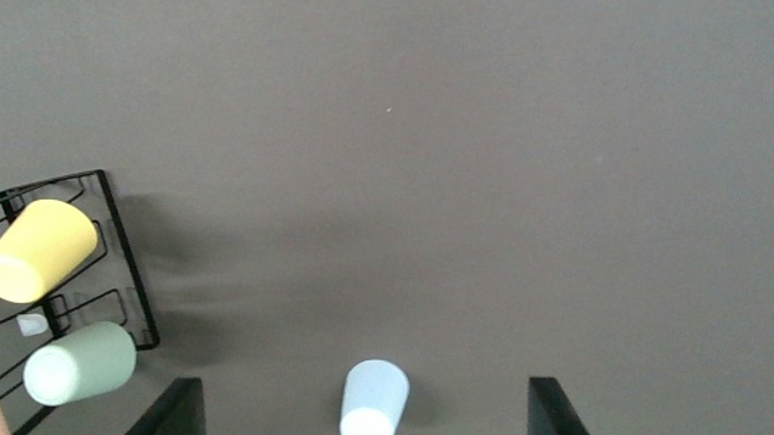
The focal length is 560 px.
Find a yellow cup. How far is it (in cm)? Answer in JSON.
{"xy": [50, 236], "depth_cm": 52.8}
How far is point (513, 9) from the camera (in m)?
0.538
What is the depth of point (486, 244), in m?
0.611
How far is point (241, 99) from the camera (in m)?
0.590
